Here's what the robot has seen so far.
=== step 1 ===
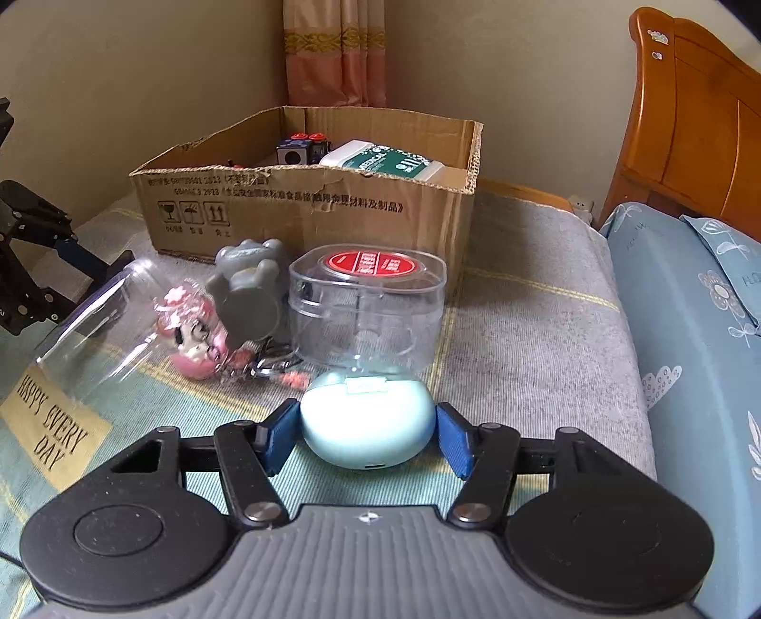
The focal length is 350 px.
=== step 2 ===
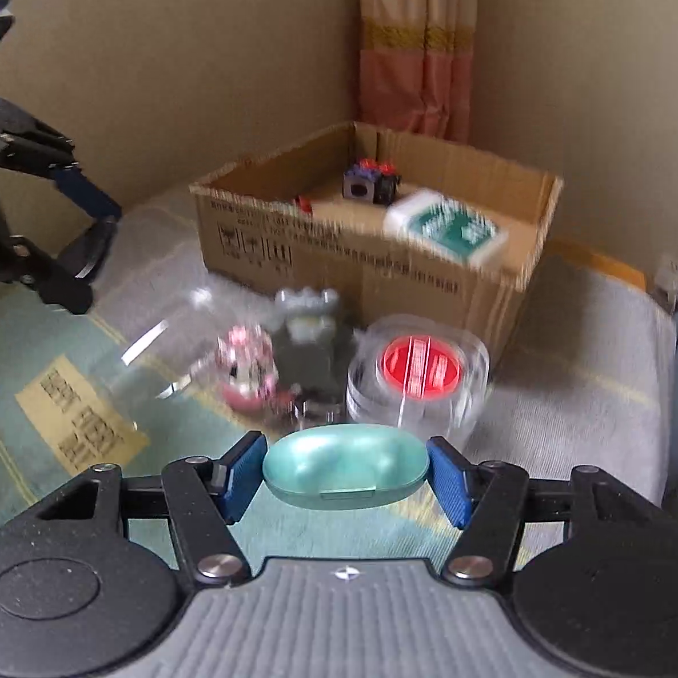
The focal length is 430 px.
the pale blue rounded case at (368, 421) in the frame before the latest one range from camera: 5 inches
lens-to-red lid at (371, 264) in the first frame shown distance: 6 inches
